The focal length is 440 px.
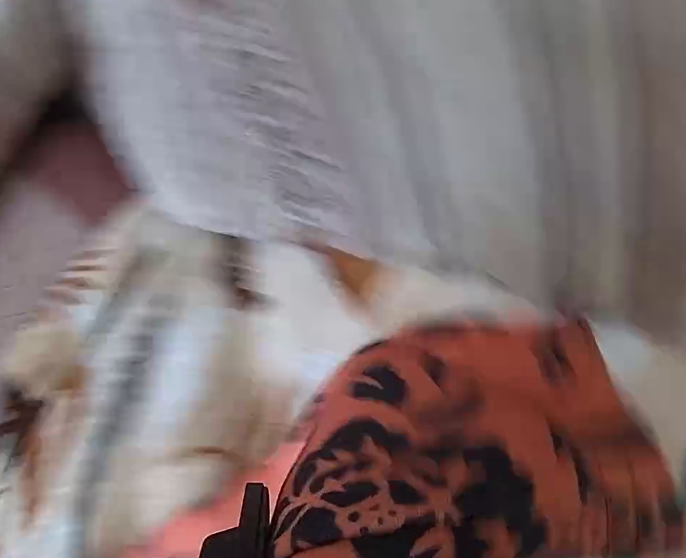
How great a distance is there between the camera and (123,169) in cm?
45.2

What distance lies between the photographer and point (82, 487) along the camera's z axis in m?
0.280

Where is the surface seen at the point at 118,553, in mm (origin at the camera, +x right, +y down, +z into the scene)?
(-147, 177, 223)

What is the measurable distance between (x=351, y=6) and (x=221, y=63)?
12.4 centimetres

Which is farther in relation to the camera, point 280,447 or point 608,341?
point 280,447

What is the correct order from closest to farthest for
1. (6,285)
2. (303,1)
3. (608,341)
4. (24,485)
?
(608,341) < (303,1) < (24,485) < (6,285)

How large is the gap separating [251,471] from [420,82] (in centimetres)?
21.5

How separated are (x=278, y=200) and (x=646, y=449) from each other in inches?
10.90

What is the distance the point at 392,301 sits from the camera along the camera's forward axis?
0.844 ft

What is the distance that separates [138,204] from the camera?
45.2 centimetres

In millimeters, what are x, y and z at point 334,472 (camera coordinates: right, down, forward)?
(-1, 44, 95)

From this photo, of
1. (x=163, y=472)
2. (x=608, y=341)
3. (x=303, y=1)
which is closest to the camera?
(x=608, y=341)

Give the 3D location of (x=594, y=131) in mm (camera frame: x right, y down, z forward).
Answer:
(104, -65, 154)

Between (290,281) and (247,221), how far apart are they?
85mm

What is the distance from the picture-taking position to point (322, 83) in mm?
240

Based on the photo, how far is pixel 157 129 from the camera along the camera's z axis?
0.372m

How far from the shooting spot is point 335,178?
0.909ft

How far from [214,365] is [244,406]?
5.7 centimetres

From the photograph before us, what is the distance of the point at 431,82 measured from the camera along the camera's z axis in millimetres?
196

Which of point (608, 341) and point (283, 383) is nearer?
point (608, 341)

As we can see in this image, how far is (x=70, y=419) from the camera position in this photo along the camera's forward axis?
0.346m

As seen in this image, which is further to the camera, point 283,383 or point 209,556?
point 283,383

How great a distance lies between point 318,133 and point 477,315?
0.141 m
